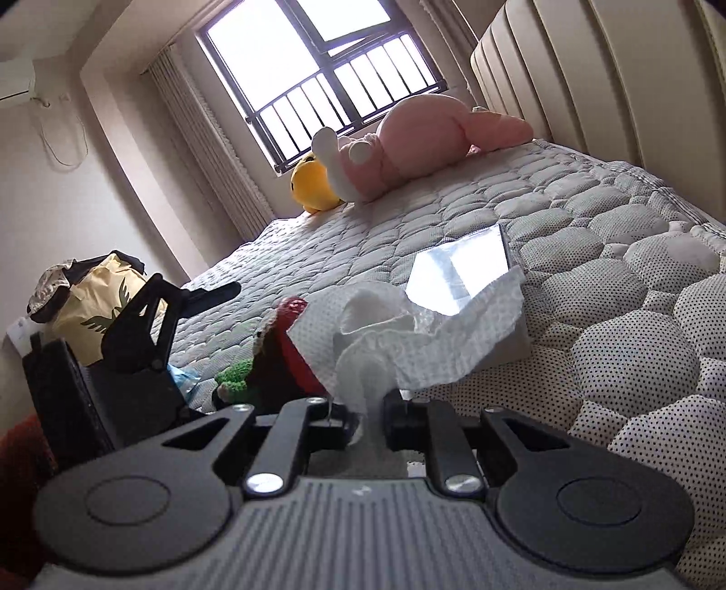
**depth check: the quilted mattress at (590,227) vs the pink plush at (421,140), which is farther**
pink plush

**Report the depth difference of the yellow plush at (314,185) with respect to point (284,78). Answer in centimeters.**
-97.6

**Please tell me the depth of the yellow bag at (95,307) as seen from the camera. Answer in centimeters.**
105.0

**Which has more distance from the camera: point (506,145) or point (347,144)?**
point (347,144)

